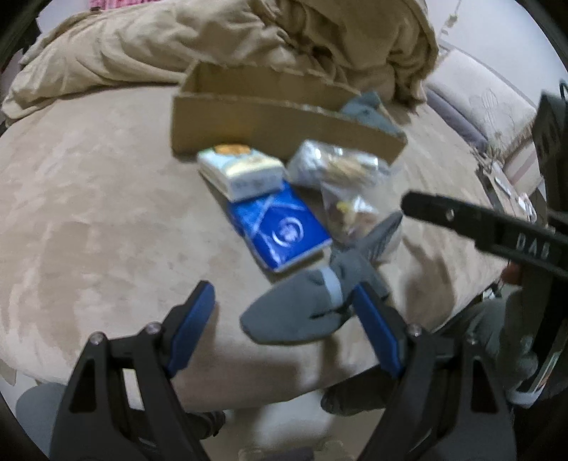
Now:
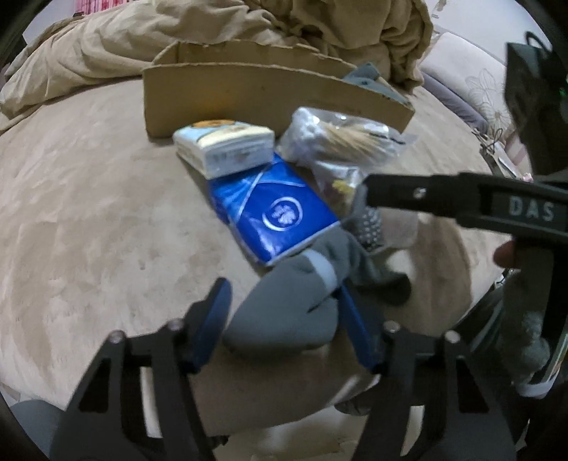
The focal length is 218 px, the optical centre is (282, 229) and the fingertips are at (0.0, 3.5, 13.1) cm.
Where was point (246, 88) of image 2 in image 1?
[262, 120]
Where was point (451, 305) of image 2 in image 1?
[426, 316]
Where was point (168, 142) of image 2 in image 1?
[190, 160]
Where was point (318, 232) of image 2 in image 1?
[314, 247]
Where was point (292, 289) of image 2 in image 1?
[302, 297]
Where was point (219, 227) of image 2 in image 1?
[236, 238]
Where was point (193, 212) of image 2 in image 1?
[215, 225]
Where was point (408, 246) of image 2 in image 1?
[390, 261]
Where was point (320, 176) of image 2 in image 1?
[325, 196]
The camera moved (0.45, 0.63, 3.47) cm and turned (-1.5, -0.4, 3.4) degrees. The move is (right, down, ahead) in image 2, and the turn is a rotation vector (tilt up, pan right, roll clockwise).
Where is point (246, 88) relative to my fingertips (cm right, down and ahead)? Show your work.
In image 1: (262, 120)
Lens distortion: too large to triangulate
Estimated depth ≈ 13.4 cm
Right of the camera ≈ -2.6 cm
Down from the camera ≈ -10.3 cm
From the fingertips = (right, down, depth) - fingertips = (-2.6, -10.3, 13.4) - (0.0, 3.5, 13.1) = (-2.6, -13.8, 0.3) cm
Between the fingers? no
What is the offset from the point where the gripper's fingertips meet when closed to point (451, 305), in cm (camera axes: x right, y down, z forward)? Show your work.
In image 1: (426, 316)
Lens distortion: too large to triangulate
Estimated depth ≈ 14.3 cm
Right of the camera ≈ 15.2 cm
Down from the camera ≈ 6.8 cm
From the fingertips = (right, down, depth) - fingertips = (15.2, 6.8, 14.3) - (0.0, 3.5, 13.1) = (15.2, 3.3, 1.2) cm
Between the fingers? no
